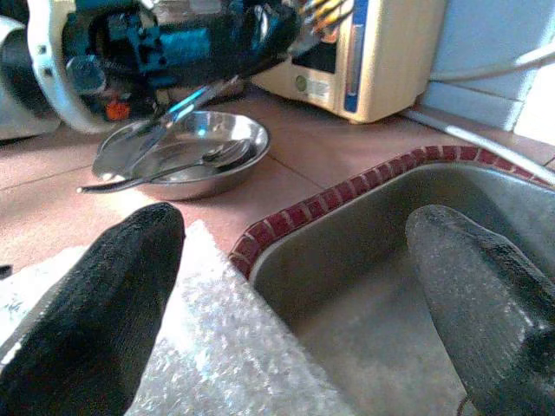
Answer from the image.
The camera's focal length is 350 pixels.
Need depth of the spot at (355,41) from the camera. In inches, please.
13.9 inches
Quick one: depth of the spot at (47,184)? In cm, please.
32.9 centimeters
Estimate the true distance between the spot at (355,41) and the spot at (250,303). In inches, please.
11.6 inches
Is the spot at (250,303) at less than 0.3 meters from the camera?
Yes
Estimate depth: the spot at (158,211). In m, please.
0.089 meters
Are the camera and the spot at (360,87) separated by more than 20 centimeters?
Yes
